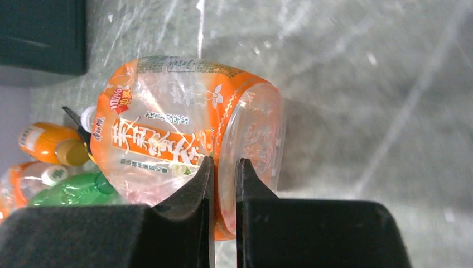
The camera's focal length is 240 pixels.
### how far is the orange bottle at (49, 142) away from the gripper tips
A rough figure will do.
14 inches

